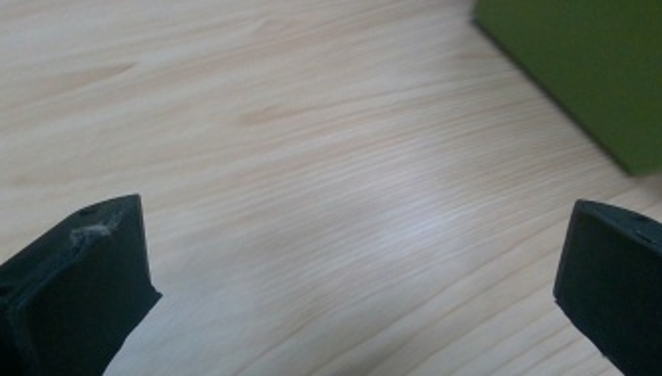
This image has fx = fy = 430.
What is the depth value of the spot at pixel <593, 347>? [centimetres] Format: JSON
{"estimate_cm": 14.7}
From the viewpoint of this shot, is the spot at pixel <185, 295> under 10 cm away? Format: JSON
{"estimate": false}
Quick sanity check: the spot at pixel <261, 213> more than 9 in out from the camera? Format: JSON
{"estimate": false}
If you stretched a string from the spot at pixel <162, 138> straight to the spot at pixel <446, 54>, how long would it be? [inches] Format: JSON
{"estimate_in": 5.8}
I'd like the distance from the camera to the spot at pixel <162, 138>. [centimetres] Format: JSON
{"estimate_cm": 17.9}
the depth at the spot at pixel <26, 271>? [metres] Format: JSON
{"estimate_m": 0.058}
